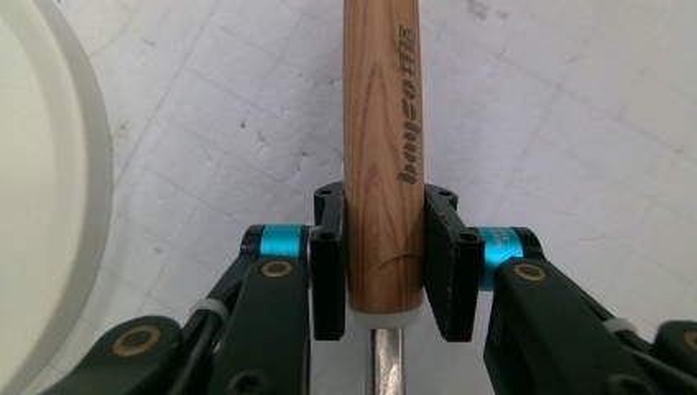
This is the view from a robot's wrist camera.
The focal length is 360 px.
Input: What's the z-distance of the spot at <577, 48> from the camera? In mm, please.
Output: 130 mm
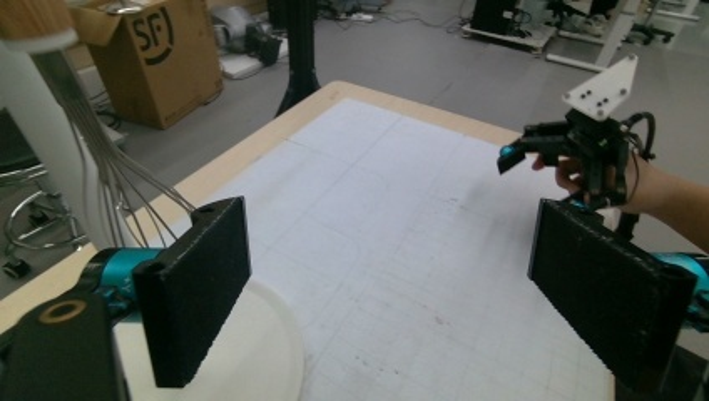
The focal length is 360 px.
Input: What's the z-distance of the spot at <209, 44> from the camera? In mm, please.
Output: 2009 mm
